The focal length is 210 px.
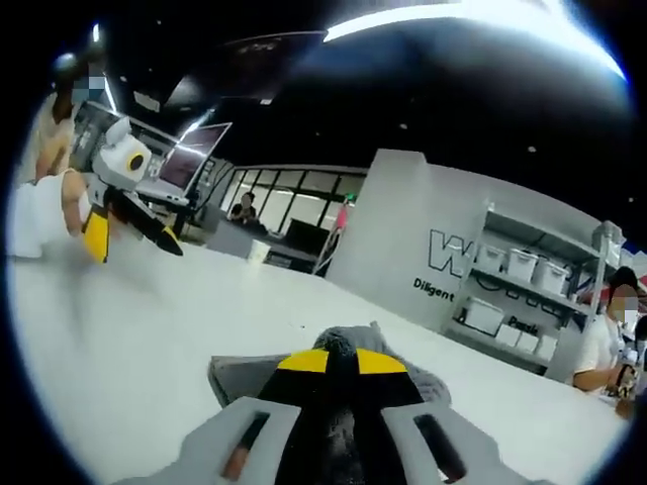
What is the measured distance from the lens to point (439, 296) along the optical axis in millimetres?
2262

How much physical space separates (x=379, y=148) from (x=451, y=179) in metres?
1.288

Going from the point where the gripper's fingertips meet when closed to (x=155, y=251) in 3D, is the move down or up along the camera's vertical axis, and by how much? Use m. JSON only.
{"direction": "up", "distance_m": 0.058}

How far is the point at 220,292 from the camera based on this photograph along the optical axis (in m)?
0.370

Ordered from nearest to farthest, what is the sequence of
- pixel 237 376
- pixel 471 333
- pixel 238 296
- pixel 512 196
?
1. pixel 237 376
2. pixel 238 296
3. pixel 471 333
4. pixel 512 196

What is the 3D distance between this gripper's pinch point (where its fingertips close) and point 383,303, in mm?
2604

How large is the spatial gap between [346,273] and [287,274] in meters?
2.012

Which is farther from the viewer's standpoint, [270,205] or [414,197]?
[270,205]

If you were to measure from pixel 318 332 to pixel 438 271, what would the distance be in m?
2.312

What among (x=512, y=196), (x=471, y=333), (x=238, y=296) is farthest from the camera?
(x=512, y=196)

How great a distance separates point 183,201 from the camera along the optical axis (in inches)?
17.29

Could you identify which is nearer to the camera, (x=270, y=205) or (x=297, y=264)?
(x=297, y=264)

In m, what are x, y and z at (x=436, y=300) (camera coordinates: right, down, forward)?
(1.179, 0.568, 2.272)

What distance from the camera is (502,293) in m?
1.838

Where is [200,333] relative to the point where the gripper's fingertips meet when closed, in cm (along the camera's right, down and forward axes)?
(-17.9, 4.6, 8.6)

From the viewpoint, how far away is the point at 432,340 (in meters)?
0.640

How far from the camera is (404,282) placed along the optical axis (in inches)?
99.12

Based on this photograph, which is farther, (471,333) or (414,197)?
(414,197)

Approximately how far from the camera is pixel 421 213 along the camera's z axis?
8.370ft

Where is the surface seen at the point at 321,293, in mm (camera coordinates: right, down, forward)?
(-49, 150, 768)

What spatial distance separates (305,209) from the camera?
437.3cm

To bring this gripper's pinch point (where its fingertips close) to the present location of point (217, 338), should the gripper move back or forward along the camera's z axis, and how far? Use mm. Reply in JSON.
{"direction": "forward", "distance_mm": 96}

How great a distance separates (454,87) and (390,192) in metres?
1.649

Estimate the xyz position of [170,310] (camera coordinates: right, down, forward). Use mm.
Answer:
(-222, 79, 216)

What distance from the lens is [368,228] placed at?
2.804 m

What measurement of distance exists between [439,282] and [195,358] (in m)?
2.543

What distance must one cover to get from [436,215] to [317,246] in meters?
2.030
